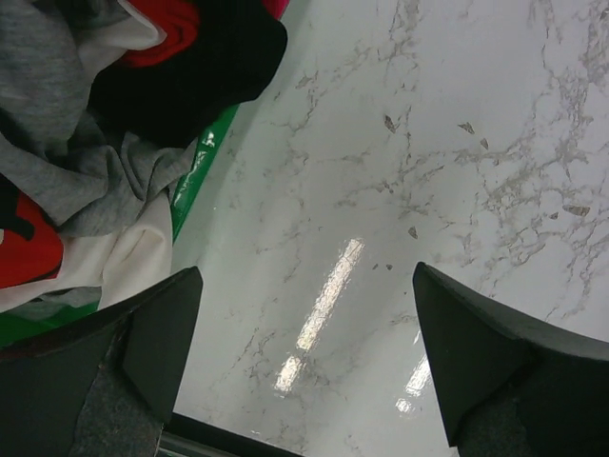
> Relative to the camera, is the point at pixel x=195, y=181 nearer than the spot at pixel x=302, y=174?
Yes.
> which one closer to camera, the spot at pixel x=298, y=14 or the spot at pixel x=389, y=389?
spot at pixel x=298, y=14
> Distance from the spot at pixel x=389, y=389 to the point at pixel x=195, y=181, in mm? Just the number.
242
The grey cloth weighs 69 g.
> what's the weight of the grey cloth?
The grey cloth weighs 69 g.
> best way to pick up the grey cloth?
pinch a raised fold, lift slowly
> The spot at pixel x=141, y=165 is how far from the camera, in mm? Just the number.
188
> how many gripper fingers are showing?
Two gripper fingers are showing.
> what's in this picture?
A pile of grey, black, red and white fabric with something glossy green under it, on a shiny white marble-patterned surface, with two dark gripper fingers at the bottom.
